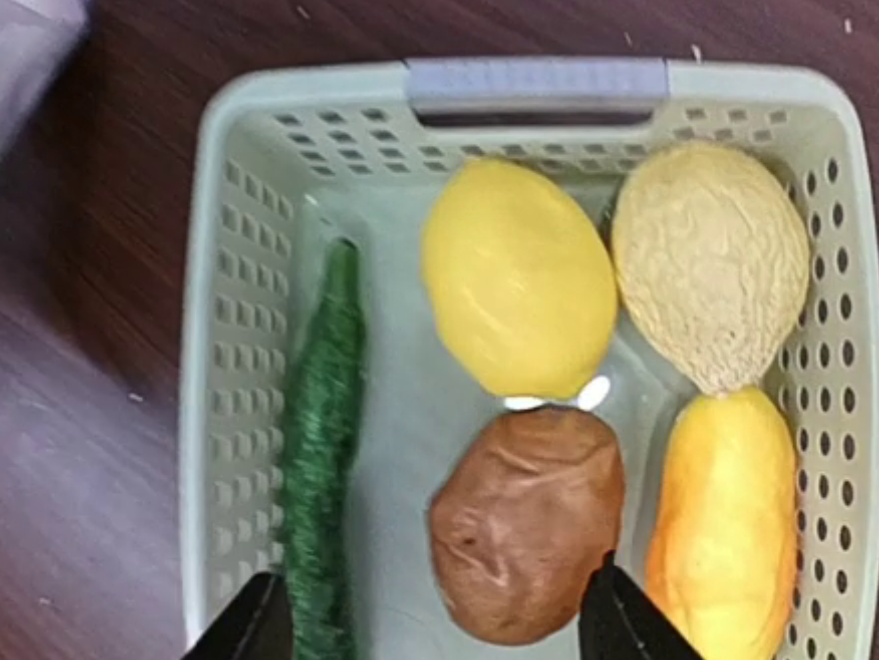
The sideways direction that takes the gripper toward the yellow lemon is right.
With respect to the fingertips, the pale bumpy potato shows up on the right side of the frame.
